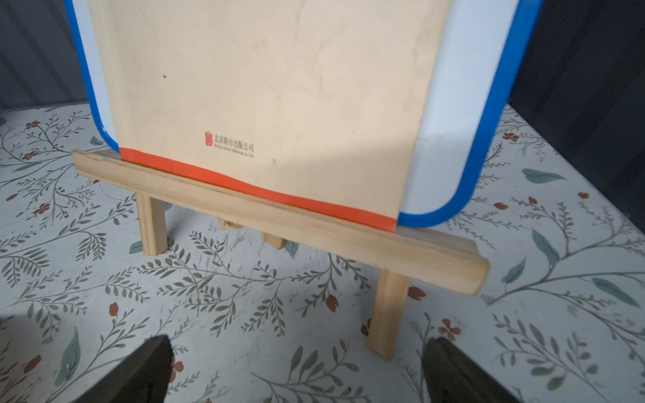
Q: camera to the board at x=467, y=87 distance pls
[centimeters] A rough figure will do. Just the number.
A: 10
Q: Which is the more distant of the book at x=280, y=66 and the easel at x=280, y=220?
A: easel
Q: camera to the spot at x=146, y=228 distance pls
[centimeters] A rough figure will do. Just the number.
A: 19
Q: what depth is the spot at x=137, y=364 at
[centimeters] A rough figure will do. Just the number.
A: 7
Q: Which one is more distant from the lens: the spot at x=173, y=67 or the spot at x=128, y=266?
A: spot at x=128, y=266
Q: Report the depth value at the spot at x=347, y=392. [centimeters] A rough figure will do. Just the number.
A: 16
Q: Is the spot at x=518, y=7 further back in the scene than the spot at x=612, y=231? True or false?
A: False
